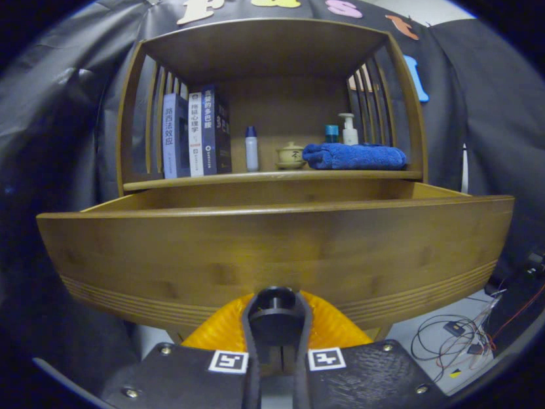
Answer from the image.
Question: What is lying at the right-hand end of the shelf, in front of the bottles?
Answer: It is a folded or rolled blue towel.

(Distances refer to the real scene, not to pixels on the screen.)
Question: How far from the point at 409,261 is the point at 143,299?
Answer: approximately 222 mm

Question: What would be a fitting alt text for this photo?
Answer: A gripper in front of a wooden shelf unit with an open drawer, books and a blue towel.

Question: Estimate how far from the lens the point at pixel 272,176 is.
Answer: approximately 322 mm

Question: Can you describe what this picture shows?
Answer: A wide-angle view from a gripper shows a wooden unit with its drawer pulled open, and a shelf above holding upright books, small bottles, a little pot and a folded blue cloth, against a dark backdrop with colourful letters.

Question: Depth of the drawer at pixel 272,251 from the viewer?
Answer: approximately 133 mm

